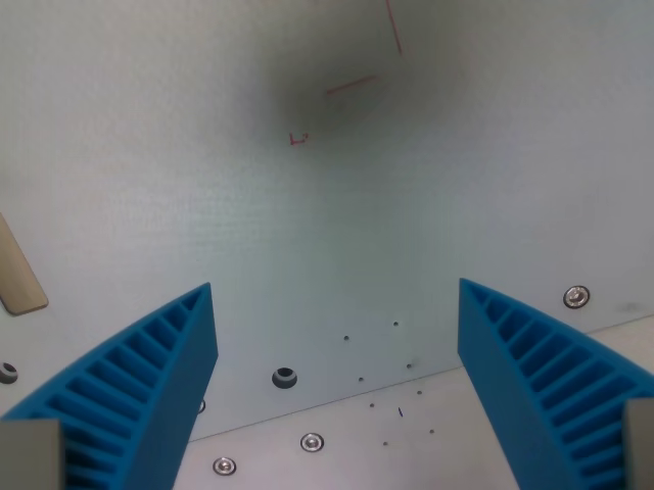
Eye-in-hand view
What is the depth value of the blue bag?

No blue bag in view, so I can't say.

